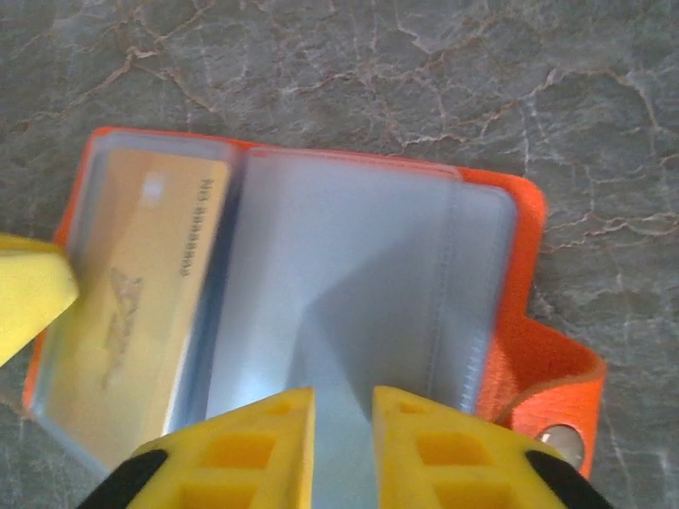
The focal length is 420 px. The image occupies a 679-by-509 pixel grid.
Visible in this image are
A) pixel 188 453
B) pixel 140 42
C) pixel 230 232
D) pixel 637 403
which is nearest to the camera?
pixel 188 453

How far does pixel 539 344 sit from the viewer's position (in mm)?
88

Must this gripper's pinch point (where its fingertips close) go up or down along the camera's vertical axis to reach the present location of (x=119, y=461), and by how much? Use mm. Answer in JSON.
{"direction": "down", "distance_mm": 20}

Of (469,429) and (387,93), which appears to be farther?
(387,93)

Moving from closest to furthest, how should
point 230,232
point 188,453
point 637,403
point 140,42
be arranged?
point 188,453, point 637,403, point 230,232, point 140,42

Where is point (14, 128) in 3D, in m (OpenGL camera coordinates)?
(-0.130, 0.048, -0.162)

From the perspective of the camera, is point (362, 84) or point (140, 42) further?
point (140, 42)

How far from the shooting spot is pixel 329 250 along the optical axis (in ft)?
0.32

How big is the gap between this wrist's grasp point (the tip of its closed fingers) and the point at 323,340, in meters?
0.02

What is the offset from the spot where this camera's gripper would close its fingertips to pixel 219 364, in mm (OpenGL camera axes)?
(-32, 7, -11)

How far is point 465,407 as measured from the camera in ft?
0.29

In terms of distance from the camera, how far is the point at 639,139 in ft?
0.29

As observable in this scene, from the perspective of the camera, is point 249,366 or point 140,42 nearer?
point 249,366

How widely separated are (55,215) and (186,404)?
0.09 m

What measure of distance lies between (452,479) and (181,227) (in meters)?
0.08

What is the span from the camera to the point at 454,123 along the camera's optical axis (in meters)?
0.10

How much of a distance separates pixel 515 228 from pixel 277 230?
5.4cm

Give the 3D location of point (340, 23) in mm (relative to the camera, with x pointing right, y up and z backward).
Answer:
(-1, 65, -118)

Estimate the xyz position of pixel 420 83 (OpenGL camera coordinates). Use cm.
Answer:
(2.0, 4.4, -10.8)

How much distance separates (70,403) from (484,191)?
0.13m

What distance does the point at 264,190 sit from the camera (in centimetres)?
10.2

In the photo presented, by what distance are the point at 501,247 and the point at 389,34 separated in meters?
0.07

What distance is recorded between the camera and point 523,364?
8.8 cm

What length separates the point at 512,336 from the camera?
89 millimetres

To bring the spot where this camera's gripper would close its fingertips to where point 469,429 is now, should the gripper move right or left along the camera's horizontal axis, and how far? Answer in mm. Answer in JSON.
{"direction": "right", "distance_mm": 21}

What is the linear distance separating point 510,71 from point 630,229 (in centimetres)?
4.6

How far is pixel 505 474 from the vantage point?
5.8 cm
